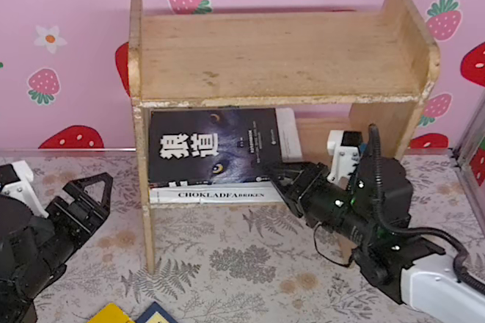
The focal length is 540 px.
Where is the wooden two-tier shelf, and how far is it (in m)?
(381, 64), 0.755 m
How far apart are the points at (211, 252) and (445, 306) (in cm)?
54.7
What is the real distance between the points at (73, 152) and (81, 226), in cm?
64.5
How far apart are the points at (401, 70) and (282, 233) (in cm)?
43.4
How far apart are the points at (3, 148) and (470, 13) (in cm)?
104.6
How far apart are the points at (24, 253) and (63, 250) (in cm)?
8.5
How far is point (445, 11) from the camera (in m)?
1.022
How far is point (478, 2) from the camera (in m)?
1.013
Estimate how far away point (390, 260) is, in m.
0.642
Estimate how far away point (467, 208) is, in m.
1.156
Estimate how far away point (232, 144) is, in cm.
86.2
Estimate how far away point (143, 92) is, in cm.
71.2
